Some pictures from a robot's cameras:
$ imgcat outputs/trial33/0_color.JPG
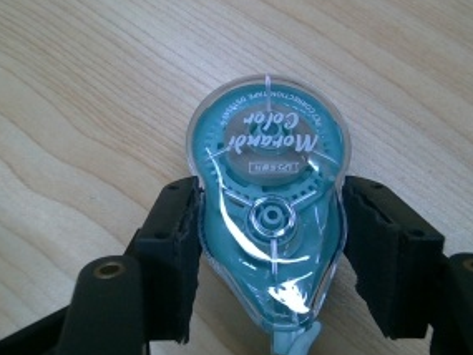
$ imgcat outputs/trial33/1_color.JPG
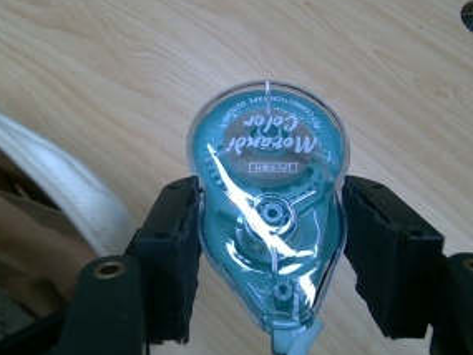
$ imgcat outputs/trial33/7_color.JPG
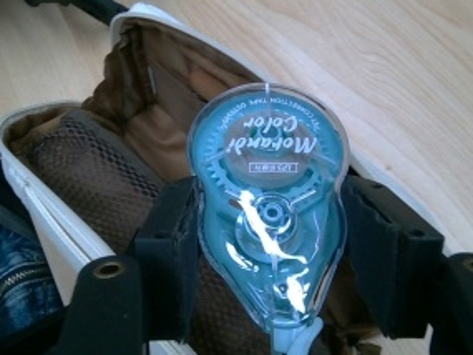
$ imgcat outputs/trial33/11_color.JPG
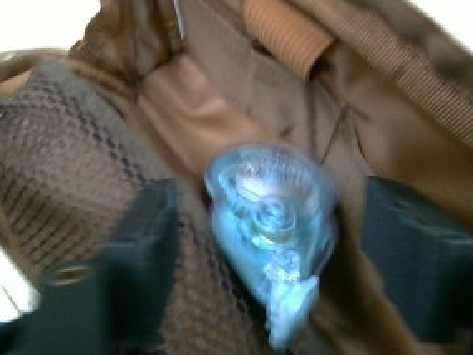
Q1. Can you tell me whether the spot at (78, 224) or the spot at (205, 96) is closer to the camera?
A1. the spot at (78, 224)

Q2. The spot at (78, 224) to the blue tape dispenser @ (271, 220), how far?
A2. 2.3 in

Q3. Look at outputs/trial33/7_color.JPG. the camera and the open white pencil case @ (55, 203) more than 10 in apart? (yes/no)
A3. no

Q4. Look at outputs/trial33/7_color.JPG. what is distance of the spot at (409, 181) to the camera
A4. 9.6 in

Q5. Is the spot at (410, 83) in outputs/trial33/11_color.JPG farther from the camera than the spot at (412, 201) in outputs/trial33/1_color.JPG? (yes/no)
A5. no

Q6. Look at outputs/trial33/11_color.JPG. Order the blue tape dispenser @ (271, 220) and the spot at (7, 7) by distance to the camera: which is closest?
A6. the blue tape dispenser @ (271, 220)

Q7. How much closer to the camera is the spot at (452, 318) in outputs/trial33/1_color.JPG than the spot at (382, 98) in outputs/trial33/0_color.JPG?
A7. 3.0 in

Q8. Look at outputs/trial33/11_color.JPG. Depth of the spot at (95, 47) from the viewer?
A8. 5.6 in

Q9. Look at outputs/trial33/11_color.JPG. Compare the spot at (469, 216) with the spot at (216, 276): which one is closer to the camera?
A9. the spot at (469, 216)

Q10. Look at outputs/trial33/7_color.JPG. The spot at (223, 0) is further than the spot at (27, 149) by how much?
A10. 4.4 in

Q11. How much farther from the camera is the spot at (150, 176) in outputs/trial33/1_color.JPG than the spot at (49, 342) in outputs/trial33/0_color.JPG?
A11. 7.2 in

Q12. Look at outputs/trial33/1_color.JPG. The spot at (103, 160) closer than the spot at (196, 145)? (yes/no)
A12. no

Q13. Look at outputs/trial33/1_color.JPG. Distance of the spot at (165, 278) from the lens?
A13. 2.8 in

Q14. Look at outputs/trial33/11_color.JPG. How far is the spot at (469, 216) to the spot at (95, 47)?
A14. 5.5 in

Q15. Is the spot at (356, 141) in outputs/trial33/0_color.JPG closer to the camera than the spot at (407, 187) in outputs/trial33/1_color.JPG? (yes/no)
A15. yes

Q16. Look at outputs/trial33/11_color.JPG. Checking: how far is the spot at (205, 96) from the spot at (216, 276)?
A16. 3.6 in

